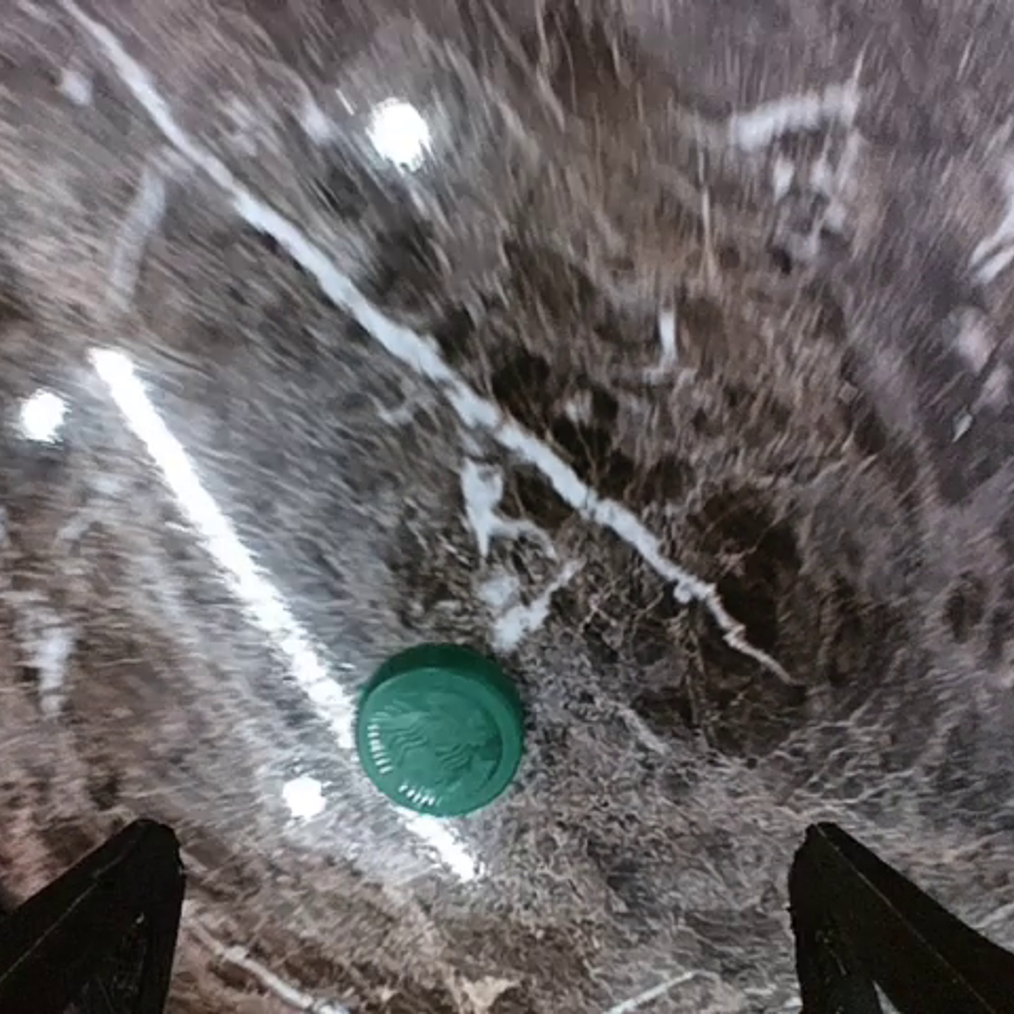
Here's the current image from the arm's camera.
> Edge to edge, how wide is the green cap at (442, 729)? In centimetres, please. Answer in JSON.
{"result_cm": 3.8}
